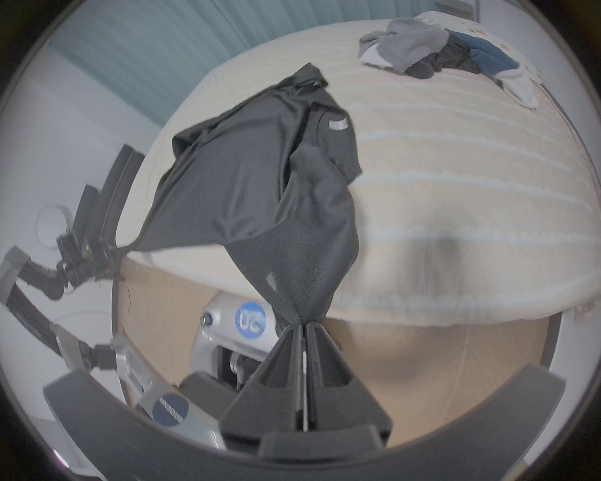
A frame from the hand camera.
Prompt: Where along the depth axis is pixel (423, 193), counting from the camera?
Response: I'd estimate 0.159 m.

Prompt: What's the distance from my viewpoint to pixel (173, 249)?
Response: Depth: 0.292 m.

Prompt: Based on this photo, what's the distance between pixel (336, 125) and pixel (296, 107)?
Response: Straight line: 0.096 m.

